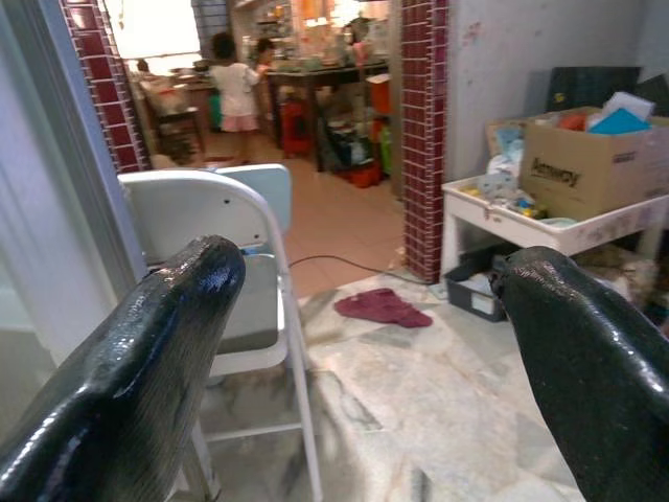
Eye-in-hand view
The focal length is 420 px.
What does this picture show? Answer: It shows a cluttered home interior with a white chair, a dark red cloth on the floor, a cardboard box on a white table, and people in a room in the background.
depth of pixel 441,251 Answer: around 154.2 centimeters
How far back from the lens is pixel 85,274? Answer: around 46.4 centimeters
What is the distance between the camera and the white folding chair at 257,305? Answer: around 88.4 centimeters
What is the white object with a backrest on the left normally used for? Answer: It is normally used for sitting on.
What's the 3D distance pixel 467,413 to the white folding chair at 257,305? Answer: around 61.7 centimeters
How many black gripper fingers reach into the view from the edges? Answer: There are two.
